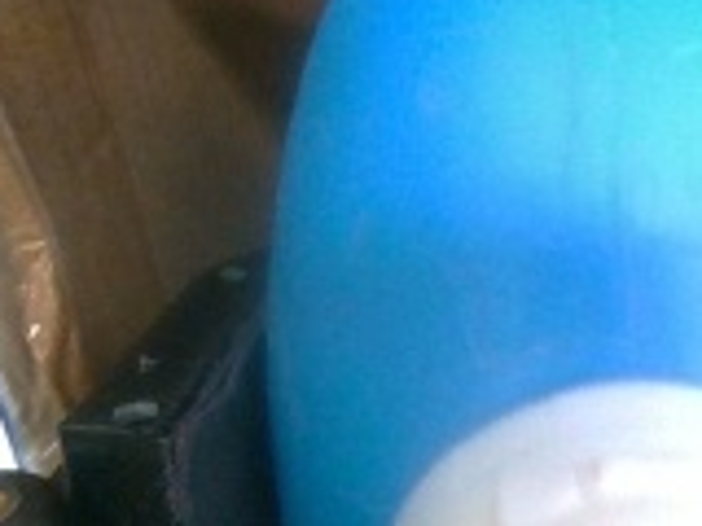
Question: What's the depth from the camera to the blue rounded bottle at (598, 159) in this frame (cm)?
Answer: I'd say 6.6 cm.

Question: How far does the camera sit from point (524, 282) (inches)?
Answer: It's about 2.6 in away.

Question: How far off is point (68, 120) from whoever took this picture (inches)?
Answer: Roughly 3.7 in from the viewpoint.

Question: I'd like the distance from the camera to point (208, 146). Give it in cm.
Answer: It's about 11.0 cm away.

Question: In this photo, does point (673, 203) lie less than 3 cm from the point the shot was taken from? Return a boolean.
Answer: False

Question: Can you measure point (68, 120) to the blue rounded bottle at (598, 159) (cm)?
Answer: Roughly 5.2 cm.

